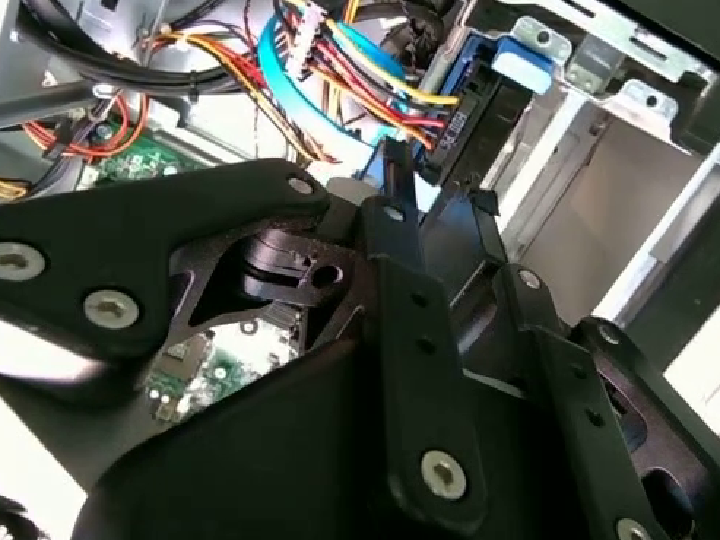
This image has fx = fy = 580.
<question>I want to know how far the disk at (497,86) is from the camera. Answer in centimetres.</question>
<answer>Approximately 16.4 cm.</answer>
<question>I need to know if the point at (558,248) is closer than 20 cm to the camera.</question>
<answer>No.</answer>
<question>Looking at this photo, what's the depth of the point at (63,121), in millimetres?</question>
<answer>Approximately 292 mm.</answer>
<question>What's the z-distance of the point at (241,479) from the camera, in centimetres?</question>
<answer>Approximately 6.3 cm.</answer>
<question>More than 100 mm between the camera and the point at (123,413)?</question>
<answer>No.</answer>
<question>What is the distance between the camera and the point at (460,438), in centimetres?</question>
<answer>Approximately 7.0 cm.</answer>
